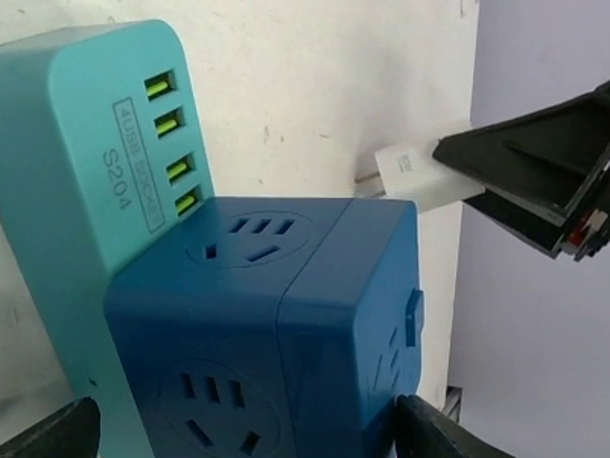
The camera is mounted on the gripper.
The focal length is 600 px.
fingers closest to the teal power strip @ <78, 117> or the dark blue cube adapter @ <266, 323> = the dark blue cube adapter
